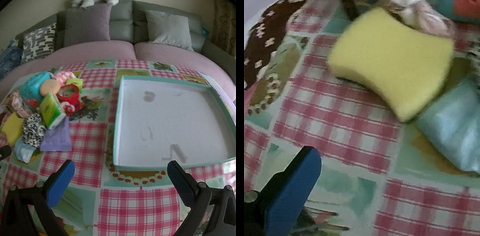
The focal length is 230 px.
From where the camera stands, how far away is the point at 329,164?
192 mm

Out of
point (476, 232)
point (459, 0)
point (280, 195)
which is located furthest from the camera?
point (459, 0)

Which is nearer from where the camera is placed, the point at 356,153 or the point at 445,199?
the point at 445,199

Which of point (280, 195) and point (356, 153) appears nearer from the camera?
point (280, 195)

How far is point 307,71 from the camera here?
0.23 m

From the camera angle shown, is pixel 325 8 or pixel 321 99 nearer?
pixel 321 99

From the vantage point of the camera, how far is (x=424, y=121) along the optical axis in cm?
16.7

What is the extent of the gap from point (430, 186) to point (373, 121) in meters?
0.07

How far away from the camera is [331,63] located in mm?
192

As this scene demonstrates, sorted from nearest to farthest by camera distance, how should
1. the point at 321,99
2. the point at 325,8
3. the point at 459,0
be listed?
1. the point at 459,0
2. the point at 321,99
3. the point at 325,8

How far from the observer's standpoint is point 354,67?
183 mm

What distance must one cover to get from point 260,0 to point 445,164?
1.159 ft

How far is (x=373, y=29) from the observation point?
0.619 ft

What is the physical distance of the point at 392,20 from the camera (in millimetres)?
188

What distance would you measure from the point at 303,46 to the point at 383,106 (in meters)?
0.12

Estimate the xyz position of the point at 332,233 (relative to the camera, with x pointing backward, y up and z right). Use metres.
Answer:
(-0.168, -0.094, -0.028)

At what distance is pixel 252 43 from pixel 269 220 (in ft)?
0.88

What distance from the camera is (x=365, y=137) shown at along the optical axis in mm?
191

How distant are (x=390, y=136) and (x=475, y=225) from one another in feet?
0.32

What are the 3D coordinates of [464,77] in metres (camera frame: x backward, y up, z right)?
(-0.182, 0.034, 0.090)

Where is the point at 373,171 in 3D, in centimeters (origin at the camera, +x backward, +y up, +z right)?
(-17.9, -4.3, 0.8)

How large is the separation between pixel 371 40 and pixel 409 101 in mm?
64

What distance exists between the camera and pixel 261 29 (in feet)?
0.90
